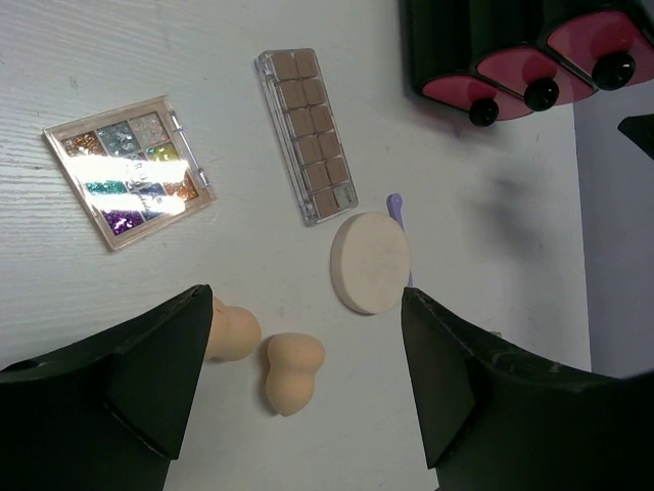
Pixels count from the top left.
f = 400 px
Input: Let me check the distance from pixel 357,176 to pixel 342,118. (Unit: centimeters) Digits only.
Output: 5.1
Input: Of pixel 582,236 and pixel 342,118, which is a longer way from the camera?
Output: pixel 582,236
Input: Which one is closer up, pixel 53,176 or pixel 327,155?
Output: pixel 53,176
